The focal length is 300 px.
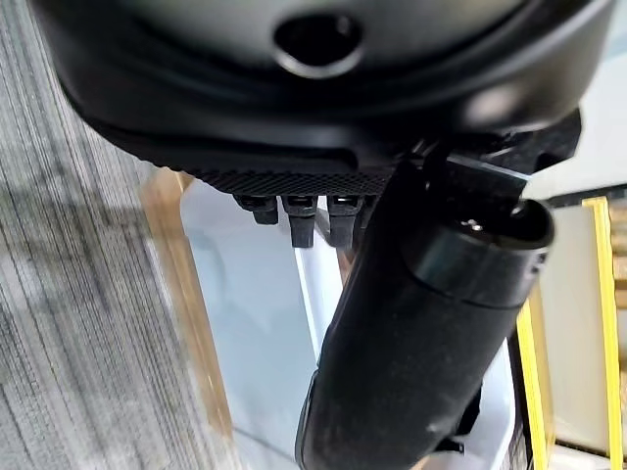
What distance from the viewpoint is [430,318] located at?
6.5 centimetres

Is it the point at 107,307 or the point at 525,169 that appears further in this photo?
the point at 107,307

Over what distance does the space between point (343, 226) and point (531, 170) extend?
0.11m

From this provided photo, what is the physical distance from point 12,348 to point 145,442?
10.04 inches

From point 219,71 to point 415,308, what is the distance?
5.9cm

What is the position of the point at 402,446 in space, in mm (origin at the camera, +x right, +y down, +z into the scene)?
(19, 52, 78)

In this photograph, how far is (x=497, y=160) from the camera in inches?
2.40

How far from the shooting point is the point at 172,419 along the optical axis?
54.4cm

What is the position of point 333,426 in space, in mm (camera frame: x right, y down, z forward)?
(1, 49, 83)

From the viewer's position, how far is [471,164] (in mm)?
61

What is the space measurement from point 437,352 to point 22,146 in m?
0.61

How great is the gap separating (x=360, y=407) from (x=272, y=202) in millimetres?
99

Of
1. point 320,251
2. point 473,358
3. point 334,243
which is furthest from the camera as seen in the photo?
point 320,251

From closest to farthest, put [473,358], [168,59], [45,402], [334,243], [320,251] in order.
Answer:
1. [168,59]
2. [473,358]
3. [334,243]
4. [320,251]
5. [45,402]

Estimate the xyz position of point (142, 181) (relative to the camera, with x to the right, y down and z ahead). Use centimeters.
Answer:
(-33.4, -12.0, 52.7)

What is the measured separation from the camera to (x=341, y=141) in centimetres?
5.8

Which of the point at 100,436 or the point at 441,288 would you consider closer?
the point at 441,288

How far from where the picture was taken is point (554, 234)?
0.197 ft

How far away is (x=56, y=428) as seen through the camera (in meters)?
0.43

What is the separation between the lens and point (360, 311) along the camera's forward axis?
0.07m

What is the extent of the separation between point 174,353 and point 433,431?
23.30 inches

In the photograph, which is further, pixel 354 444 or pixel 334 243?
pixel 334 243

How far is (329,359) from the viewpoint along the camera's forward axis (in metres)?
0.08
